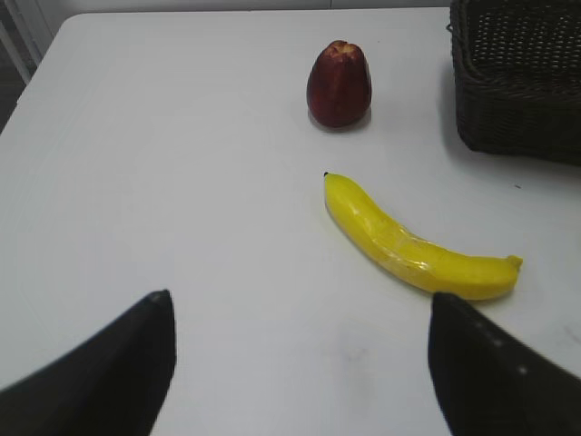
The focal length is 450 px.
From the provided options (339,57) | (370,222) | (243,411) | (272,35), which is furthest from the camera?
(272,35)

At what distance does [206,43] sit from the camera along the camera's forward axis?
23.64 inches

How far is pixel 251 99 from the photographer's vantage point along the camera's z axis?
525 millimetres

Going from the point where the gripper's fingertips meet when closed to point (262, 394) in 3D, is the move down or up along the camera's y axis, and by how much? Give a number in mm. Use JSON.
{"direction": "down", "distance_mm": 99}

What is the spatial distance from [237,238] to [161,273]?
2.80 inches

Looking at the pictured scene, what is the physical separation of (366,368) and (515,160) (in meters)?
0.282

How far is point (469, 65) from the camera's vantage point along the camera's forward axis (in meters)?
0.418

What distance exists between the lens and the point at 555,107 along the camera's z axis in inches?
15.84

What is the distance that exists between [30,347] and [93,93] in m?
0.307

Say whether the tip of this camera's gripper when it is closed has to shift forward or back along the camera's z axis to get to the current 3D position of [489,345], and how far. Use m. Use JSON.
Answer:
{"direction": "back", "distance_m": 0.031}

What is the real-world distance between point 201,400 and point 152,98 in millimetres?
348

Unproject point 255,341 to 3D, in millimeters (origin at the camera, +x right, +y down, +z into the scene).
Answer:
(-27, 105, 340)

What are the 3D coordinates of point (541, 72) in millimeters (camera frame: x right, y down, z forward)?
(297, -155, 533)

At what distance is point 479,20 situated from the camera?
51.9 cm

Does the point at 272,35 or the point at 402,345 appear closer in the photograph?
the point at 402,345

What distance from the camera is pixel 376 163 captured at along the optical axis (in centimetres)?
46.3

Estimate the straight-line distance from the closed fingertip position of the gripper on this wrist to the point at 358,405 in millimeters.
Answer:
225

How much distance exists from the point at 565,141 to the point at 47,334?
0.489m

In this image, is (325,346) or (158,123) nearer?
(325,346)

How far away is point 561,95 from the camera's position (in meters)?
0.395

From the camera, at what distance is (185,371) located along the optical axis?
12.79 inches

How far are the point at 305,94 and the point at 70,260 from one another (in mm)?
313

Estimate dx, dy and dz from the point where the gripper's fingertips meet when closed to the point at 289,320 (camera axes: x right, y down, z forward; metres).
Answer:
(-0.004, 0.057, 0.232)

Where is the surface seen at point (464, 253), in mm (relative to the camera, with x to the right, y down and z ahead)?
(153, 45, 394)

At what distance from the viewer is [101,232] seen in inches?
15.78

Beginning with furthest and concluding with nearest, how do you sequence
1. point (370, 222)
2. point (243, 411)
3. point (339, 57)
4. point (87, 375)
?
1. point (339, 57)
2. point (370, 222)
3. point (243, 411)
4. point (87, 375)
